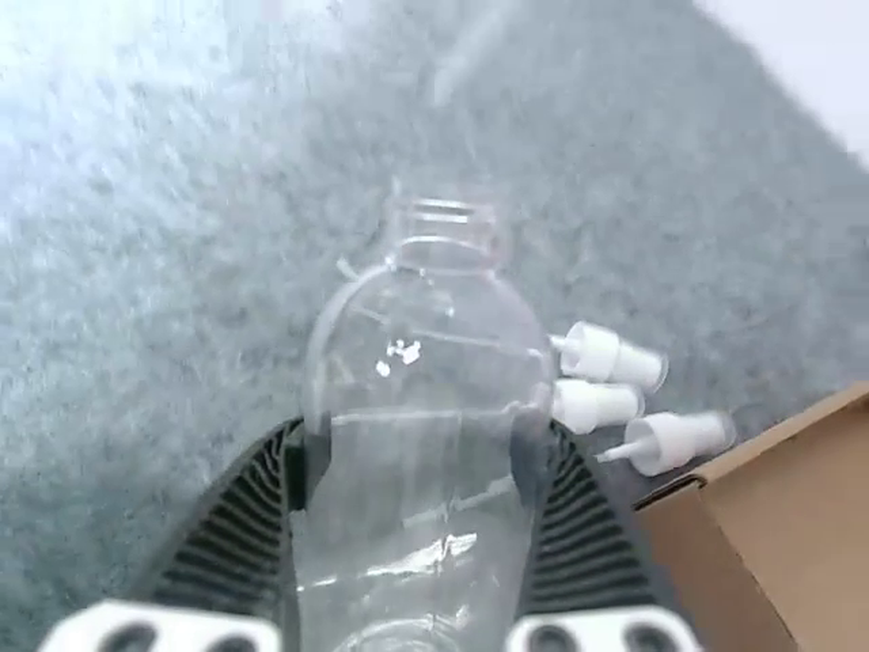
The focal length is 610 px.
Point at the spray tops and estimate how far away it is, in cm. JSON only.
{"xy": [608, 387], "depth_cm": 25.9}
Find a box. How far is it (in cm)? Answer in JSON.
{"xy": [794, 516], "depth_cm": 25.6}
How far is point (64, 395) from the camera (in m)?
0.215
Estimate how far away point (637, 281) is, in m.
0.298
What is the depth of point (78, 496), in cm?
20.2
